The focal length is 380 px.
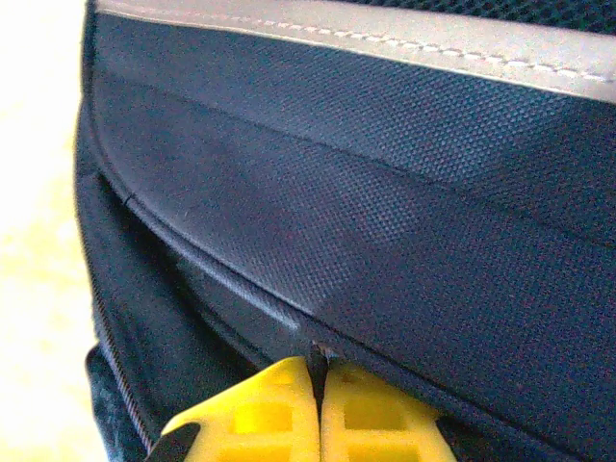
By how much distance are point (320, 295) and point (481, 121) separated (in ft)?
0.155

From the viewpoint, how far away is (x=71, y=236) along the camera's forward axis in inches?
8.30

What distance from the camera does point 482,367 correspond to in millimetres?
64

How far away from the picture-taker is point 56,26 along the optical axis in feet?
0.799

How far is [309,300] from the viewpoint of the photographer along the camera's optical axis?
7.7 cm

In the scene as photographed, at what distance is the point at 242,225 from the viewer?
0.301 ft

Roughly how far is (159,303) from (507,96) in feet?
0.364

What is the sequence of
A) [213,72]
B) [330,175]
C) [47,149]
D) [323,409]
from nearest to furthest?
1. [323,409]
2. [330,175]
3. [213,72]
4. [47,149]

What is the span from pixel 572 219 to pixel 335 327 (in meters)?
0.047

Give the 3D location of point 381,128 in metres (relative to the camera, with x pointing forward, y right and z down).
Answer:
(0.084, 0.016, -0.023)

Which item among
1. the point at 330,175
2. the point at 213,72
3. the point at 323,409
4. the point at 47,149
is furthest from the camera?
the point at 47,149

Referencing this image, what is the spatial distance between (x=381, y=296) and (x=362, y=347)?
0.034 feet

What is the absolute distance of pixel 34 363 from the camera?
20.5 centimetres

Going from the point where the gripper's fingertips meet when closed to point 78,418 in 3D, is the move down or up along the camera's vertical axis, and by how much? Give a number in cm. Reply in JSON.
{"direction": "down", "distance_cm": 5.9}

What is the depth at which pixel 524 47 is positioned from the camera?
71mm

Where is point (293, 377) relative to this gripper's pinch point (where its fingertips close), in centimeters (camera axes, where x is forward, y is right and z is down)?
(-1.3, -0.6, -0.5)

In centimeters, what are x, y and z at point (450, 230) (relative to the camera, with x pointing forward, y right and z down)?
(7.3, 2.7, 0.0)

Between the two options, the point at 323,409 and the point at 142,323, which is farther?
the point at 142,323

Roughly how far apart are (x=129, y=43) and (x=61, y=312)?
153mm

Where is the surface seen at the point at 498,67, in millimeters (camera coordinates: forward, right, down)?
(73, 37, -32)

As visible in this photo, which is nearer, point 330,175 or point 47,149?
point 330,175

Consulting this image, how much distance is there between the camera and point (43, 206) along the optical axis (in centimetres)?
22.1

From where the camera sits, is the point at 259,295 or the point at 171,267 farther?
the point at 171,267

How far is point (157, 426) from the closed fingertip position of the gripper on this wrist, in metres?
0.048

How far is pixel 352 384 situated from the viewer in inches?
2.99

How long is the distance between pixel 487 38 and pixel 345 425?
7.8 centimetres

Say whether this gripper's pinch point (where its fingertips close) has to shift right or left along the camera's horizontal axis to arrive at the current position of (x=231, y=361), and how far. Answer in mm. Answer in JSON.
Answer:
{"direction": "left", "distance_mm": 27}
